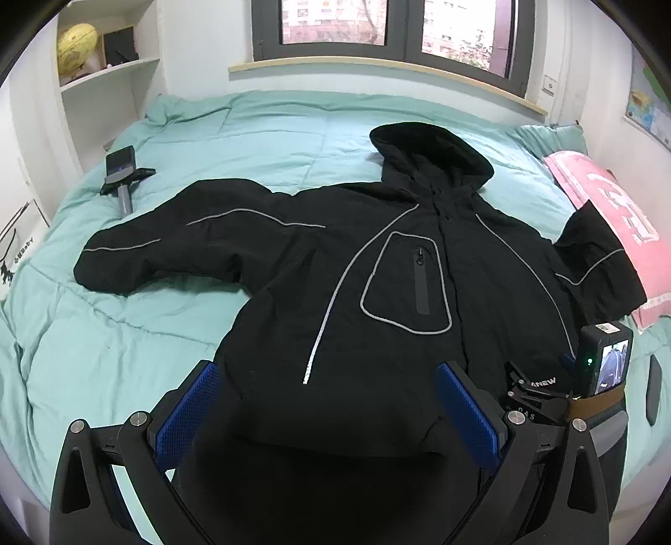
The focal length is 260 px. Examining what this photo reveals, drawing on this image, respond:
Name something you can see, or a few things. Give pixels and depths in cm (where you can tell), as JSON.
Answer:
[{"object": "large black hooded jacket", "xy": [377, 268], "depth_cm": 34.5}, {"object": "teal bed", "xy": [105, 335]}, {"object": "small stand", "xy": [123, 175], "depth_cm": 43.8}, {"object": "pink pillow", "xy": [607, 206]}, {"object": "window", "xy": [377, 25]}]

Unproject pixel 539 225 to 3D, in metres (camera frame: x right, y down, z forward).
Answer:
(0.487, -0.143, 0.453)

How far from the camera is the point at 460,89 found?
0.683 m

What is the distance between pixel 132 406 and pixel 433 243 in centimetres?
47.5

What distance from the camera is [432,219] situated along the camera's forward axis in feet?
1.292

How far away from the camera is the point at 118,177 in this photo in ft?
1.409

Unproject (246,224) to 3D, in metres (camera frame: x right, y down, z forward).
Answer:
(-0.111, -0.082, 0.328)

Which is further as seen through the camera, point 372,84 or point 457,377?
point 372,84

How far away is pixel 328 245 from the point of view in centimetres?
35.3

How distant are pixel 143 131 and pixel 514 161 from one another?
1.302 meters

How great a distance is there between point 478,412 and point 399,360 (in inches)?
8.03

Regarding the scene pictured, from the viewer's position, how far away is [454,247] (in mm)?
363

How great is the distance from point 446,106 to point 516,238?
2.331 feet

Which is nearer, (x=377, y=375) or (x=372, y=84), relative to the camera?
(x=377, y=375)

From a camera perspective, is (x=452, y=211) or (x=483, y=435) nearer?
(x=483, y=435)

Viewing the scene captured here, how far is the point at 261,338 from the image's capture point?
10.35 inches

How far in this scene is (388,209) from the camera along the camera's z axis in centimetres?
40.5

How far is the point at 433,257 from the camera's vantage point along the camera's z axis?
35.6cm
